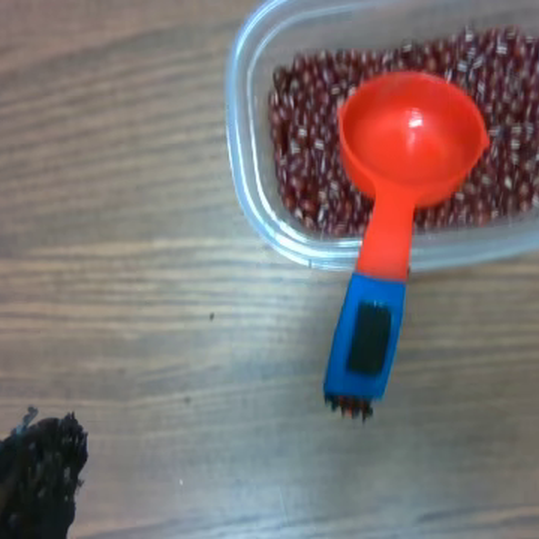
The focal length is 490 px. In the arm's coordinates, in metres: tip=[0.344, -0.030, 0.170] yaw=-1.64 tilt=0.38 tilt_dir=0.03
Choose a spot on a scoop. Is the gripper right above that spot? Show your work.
Scoop: at (412, 132)
Going straight down, the gripper lands at: (333, 350)
Offset right in the picture ≈ 0.036 m
Offset up in the picture ≈ 0.094 m
Picture right, in the arm's axes = (cos(yaw), sin(yaw)) = (cos(-1.64), sin(-1.64)) = (-0.069, -0.998)
Picture up, in the arm's axes = (-sin(yaw), cos(yaw)) = (0.998, -0.069)
Move = offset right · picture right + offset up · picture up = 0.036 · (-0.069, -0.998) + 0.094 · (0.998, -0.069) = (0.091, -0.042) m
Target = tip + move = (0.344, -0.030) + (0.091, -0.042) = (0.435, -0.072) m
Distance to move = √(0.091² + (-0.042)²) = 0.100 m
Lined up (within 0.02 m)? 0.100 ≥ 0.02, so no
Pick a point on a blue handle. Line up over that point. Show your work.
Blue handle: at (373, 309)
Going straight down, the gripper lands at: (333, 350)
Offset right in the picture ≈ 0.014 m
Offset up in the picture ≈ 0.014 m
Picture right, in the arm's axes = (cos(yaw), sin(yaw)) = (cos(-1.64), sin(-1.64)) = (-0.069, -0.998)
Picture up, in the arm's axes = (-sin(yaw), cos(yaw)) = (0.998, -0.069)
Move = offset right · picture right + offset up · picture up = 0.014 · (-0.069, -0.998) + 0.014 · (0.998, -0.069) = (0.013, -0.015) m
Target = tip + move = (0.344, -0.030) + (0.013, -0.015) = (0.357, -0.045) m
Distance to move = √(0.013² + (-0.015)²) = 0.01985 m
Lined up before moving (within 0.02 m)? 0.01985 < 0.02, so yes
